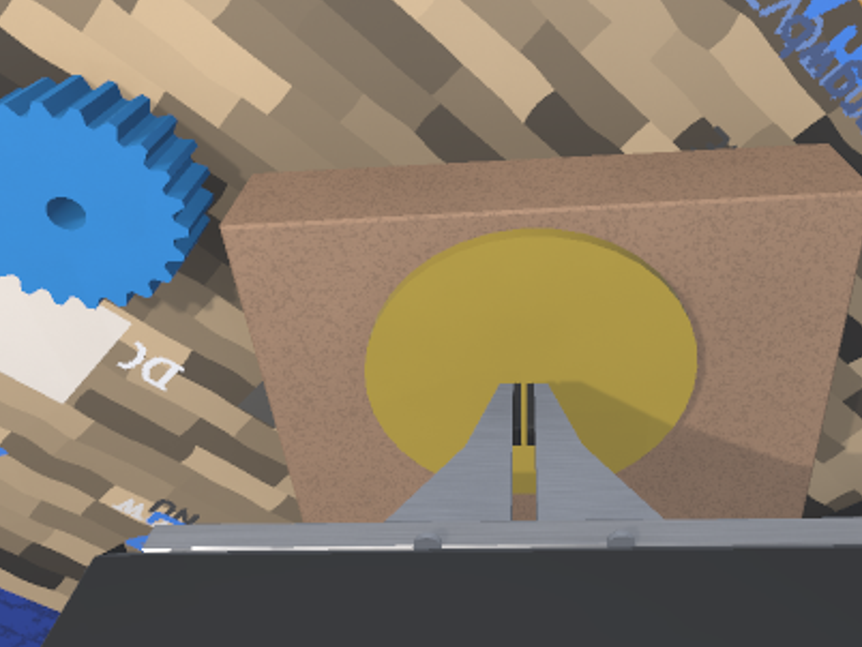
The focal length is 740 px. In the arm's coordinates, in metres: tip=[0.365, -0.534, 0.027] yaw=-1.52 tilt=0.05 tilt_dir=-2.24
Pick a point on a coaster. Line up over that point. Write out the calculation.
Coaster: pixel (530, 333)
Where the gripper would land: (521, 363)
Error right in the picture ≈ 0.001 m
Error up in the picture ≈ 0.009 m
Picture right, in the arm's axes = (cos(yaw), sin(yaw)) = (cos(-1.52), sin(-1.52)) = (0.051, -0.999)
Picture up, in the arm's axes = (-sin(yaw), cos(yaw)) = (0.999, 0.051)
Move = error right × picture right + error up × picture up = 0.001 × (0.051, -0.999) + 0.009 × (0.999, 0.051) = (0.009, -0.001) m
Target = tip + move = (0.365, -0.534) + (0.009, -0.001) = (0.374, -0.535) m
Length of the move = √(0.009² + (-0.001)²) = 0.009 m
Lined up to begin with (within 0.02 m)? 0.009 < 0.02, so yes
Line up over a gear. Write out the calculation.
Gear: pixel (91, 168)
Where the gripper would land: (521, 363)
Error right in the picture ≈ -0.100 m
Error up in the picture ≈ 0.050 m
Picture right, in the arm's axes = (cos(yaw), sin(yaw)) = (cos(-1.52), sin(-1.52)) = (0.051, -0.999)
Picture up, in the arm's axes = (-sin(yaw), cos(yaw)) = (0.999, 0.051)
Move = error right × picture right + error up × picture up = -0.100 × (0.051, -0.999) + 0.050 × (0.999, 0.051) = (0.045, 0.102) m
Target = tip + move = (0.365, -0.534) + (0.045, 0.102) = (0.410, -0.432) m
Length of the move = √(0.045² + 0.102²) = 0.111 m
Lined up to begin with (within 0.02 m)? 0.111 ≥ 0.02, so no
